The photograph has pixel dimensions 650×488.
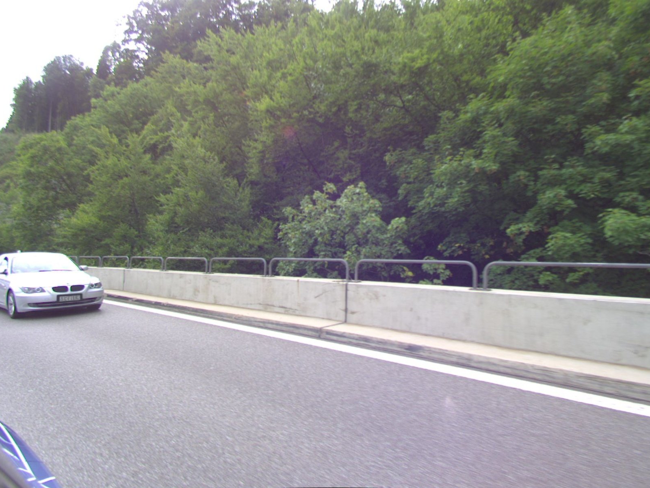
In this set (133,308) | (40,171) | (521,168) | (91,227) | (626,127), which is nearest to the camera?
(626,127)

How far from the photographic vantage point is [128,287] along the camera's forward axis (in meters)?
13.2

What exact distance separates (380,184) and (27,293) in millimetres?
10680

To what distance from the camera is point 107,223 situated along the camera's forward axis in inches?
946

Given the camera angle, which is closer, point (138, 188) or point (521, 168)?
point (521, 168)

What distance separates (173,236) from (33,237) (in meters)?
27.1

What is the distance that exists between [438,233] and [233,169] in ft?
36.0

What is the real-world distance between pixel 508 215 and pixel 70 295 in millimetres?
11680

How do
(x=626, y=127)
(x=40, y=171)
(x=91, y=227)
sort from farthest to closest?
(x=40, y=171) → (x=91, y=227) → (x=626, y=127)

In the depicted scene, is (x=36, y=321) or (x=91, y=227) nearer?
(x=36, y=321)

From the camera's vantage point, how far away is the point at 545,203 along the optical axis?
8.53 m

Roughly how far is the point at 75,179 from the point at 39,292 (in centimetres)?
3082

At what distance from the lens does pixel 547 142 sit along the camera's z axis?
898 centimetres

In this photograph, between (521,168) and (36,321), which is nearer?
(521,168)

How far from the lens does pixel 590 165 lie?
7169mm

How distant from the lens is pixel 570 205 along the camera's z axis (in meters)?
7.64

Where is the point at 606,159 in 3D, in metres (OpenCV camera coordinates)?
(6.02, -1.77, 8.51)

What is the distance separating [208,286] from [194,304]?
546 millimetres

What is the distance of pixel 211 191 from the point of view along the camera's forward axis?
1466cm

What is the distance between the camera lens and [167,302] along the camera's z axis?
10.7 metres

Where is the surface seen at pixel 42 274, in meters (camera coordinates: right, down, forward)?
(-7.56, 0.78, 11.06)

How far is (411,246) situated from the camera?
1169 centimetres

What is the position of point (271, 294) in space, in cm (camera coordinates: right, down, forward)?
(-110, 102, 851)
